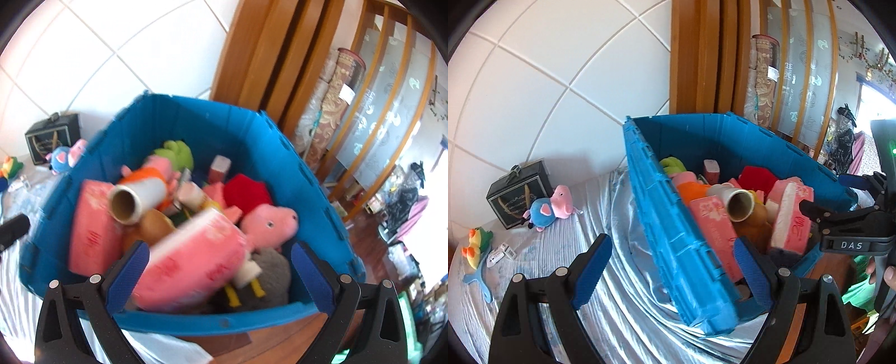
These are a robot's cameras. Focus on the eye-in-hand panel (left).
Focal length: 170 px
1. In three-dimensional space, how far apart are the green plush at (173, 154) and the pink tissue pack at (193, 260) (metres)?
0.391
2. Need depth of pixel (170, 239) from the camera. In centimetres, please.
15.5
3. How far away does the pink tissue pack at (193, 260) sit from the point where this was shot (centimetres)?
13.8
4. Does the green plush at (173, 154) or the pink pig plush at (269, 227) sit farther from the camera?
green plush
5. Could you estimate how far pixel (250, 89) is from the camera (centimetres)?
61.4
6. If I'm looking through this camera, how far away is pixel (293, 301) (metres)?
0.239
